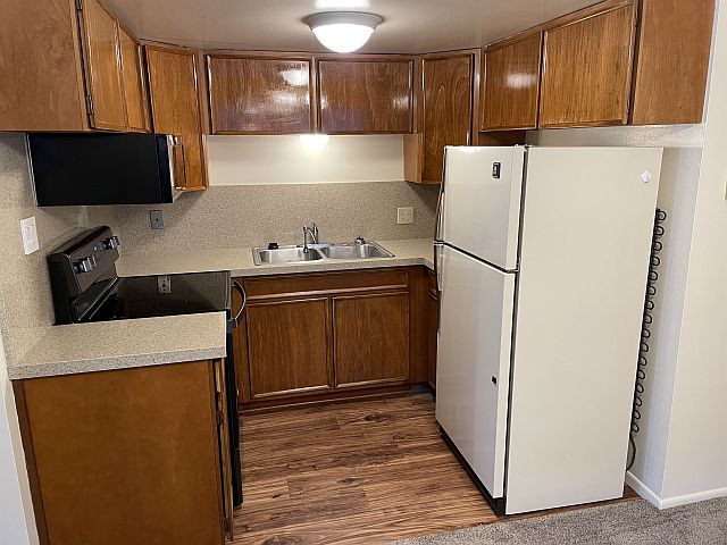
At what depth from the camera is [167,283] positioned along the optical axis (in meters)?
2.62

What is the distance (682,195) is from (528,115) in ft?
2.89

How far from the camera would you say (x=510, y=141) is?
131 inches

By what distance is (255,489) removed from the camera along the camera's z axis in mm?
2514

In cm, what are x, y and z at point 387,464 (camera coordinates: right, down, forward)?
(12, 94, 269)

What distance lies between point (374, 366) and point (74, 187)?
1.92 meters

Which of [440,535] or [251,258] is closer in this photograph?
[440,535]

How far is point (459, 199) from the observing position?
2.46 m

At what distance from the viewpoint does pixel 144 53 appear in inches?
108

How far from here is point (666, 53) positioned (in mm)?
1963

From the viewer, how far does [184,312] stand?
2.18 m

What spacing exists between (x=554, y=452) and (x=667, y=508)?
541 millimetres

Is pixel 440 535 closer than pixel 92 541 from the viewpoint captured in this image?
No

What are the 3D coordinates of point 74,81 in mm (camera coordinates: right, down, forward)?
(-844, -559, 1610)

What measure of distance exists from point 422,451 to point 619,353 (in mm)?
1097

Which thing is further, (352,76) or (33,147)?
(352,76)

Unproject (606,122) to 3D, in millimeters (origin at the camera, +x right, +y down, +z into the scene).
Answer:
(950, -590, 2162)

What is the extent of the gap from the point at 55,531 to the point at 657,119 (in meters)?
2.53

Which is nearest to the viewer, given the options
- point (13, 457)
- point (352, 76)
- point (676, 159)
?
point (13, 457)

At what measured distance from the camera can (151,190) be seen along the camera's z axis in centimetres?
204

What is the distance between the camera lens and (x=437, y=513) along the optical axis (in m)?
2.33

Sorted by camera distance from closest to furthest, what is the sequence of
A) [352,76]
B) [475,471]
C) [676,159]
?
[676,159] → [475,471] → [352,76]

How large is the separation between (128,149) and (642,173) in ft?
6.22
